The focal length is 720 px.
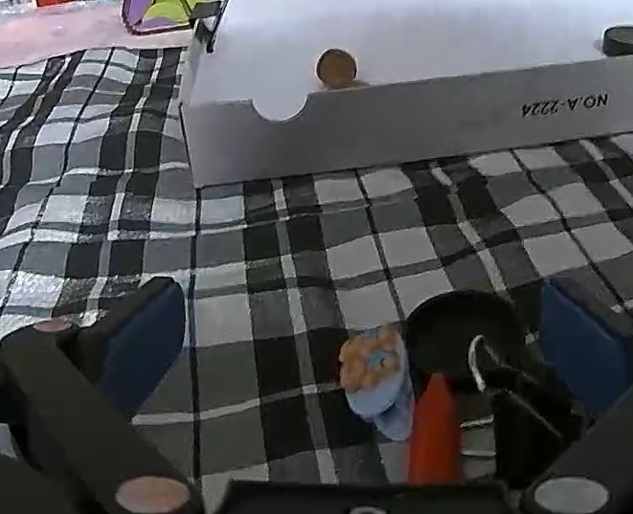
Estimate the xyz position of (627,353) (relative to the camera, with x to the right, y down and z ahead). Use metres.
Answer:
(0.046, 0.016, 0.101)

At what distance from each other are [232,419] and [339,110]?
125 millimetres

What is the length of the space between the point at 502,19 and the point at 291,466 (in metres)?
0.318

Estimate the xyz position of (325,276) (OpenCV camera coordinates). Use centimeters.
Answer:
(0.3, 0.6, 22.4)

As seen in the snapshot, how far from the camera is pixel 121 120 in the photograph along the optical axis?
0.314m

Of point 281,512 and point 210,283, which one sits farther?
point 210,283

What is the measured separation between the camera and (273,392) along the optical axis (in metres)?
0.186

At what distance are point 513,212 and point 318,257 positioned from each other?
0.222ft

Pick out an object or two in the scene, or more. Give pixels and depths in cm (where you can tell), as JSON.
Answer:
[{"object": "brown coin-like disc", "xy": [338, 67], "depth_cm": 33.2}, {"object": "white cardboard box lid", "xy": [525, 112], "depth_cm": 26.1}, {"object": "black round cap", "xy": [632, 40]}, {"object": "black binder clip", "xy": [515, 399], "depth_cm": 16.9}, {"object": "small blue flower clip", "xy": [376, 370], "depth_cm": 17.6}]

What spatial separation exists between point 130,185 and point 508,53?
0.205 meters

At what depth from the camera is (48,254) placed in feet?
0.771

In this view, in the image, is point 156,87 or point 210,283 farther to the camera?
point 156,87

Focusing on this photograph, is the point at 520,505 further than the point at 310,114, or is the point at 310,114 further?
the point at 310,114

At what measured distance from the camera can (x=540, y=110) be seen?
0.261 metres

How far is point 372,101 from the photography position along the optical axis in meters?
0.255

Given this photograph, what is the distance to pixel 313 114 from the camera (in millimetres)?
256

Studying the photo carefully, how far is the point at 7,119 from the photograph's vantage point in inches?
13.26

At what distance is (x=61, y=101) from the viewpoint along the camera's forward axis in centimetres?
34.0
